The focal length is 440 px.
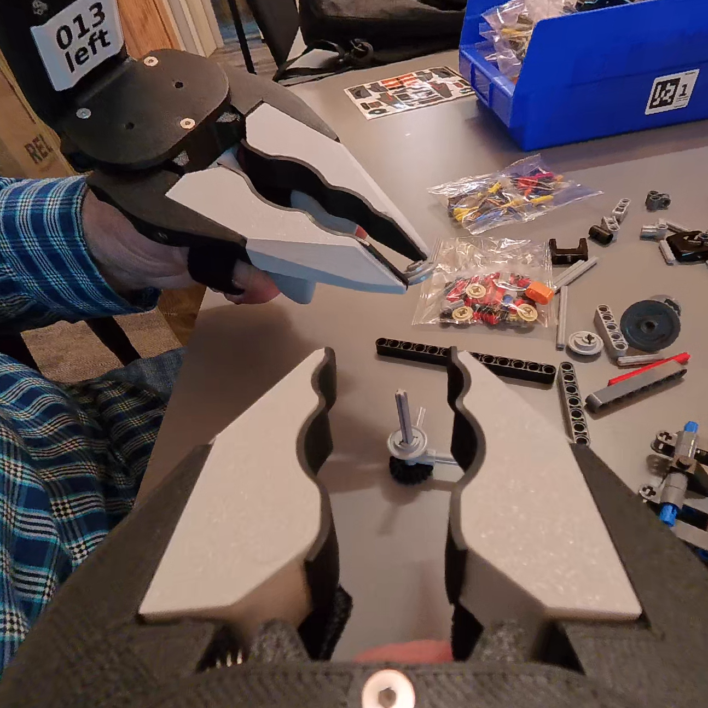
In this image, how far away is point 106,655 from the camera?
0.185 feet

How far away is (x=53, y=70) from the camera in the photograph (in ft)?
0.641

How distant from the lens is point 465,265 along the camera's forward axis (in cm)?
30.7

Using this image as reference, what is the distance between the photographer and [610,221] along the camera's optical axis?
12.39 inches

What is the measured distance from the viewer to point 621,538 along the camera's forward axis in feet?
0.218

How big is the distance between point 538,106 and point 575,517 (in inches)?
17.23

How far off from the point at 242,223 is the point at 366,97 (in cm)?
55.7

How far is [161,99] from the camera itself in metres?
0.209

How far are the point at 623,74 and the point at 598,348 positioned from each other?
0.304 metres

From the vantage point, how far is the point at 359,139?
0.538 meters

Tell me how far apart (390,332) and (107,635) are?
237 mm

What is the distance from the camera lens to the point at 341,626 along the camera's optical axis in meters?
0.161

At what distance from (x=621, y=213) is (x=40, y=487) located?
1.252 ft

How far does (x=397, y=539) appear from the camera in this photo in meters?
0.182

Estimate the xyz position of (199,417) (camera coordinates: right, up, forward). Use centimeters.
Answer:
(-8.6, -3.8, 25.9)

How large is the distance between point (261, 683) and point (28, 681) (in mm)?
30

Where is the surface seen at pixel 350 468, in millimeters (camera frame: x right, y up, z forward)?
(0, -57, 214)

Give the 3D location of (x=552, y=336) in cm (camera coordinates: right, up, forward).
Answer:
(12.0, 1.0, 25.3)
